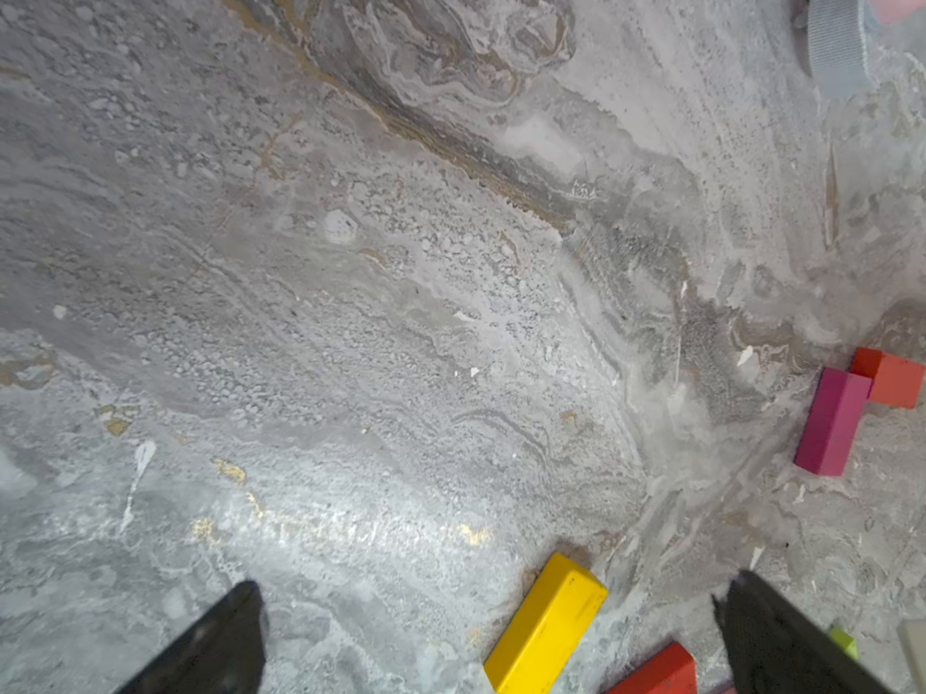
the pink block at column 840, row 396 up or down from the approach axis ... down
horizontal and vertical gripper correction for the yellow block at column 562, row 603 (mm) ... 29 to the right, 110 down
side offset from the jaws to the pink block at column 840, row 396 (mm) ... 201 to the right
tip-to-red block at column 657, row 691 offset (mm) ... 86 to the right, 192 down, 83 forward
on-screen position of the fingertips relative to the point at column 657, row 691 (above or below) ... above
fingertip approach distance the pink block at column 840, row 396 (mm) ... 168
